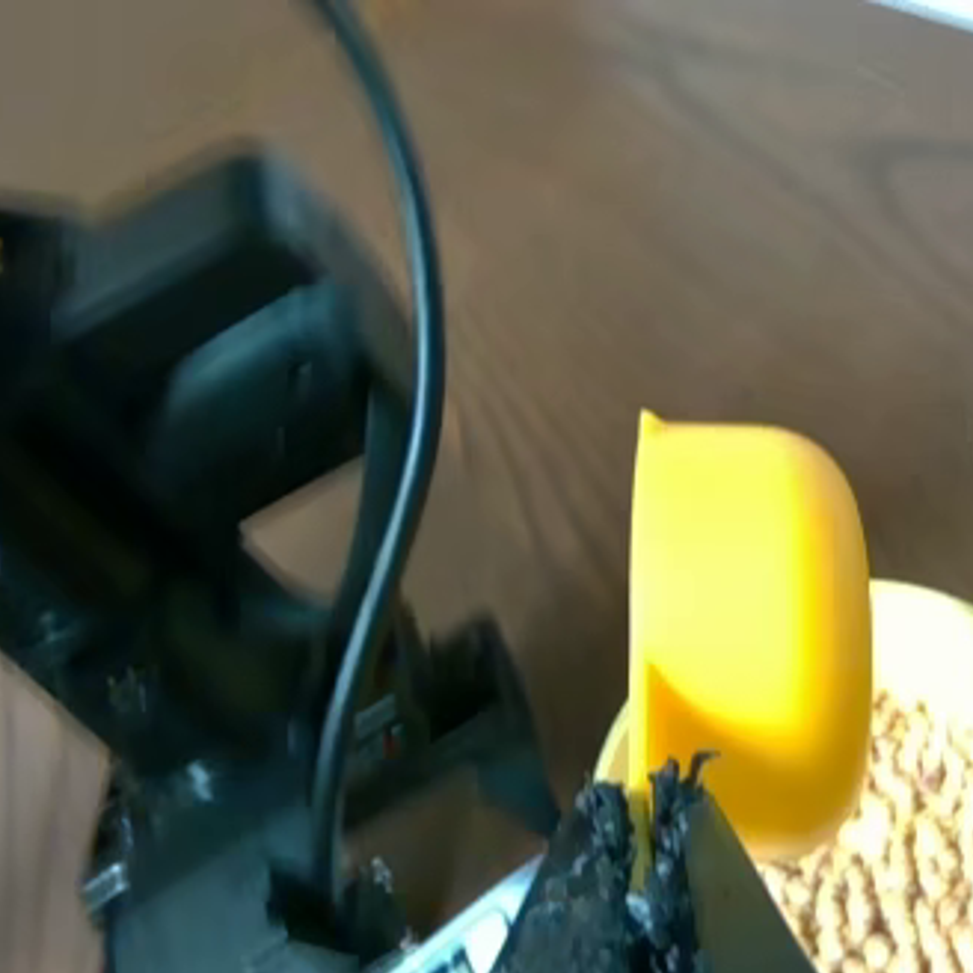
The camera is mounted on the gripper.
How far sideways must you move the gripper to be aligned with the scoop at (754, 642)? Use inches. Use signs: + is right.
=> +0.6
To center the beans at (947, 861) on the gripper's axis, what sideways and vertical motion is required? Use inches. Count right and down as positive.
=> (+3.2, +3.9)
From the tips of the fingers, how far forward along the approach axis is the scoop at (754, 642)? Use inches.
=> 0.8
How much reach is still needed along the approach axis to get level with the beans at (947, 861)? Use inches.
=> 4.2
